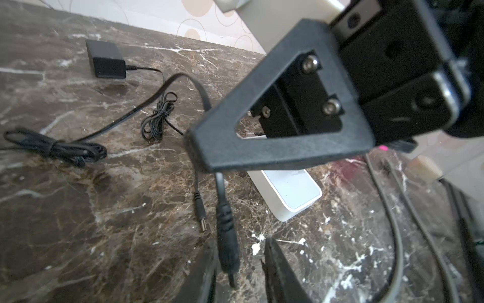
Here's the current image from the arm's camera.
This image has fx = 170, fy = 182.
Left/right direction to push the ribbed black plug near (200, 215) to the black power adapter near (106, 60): left.
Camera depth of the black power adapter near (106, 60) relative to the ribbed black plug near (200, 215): farther.
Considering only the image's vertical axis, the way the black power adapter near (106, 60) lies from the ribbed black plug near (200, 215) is up.
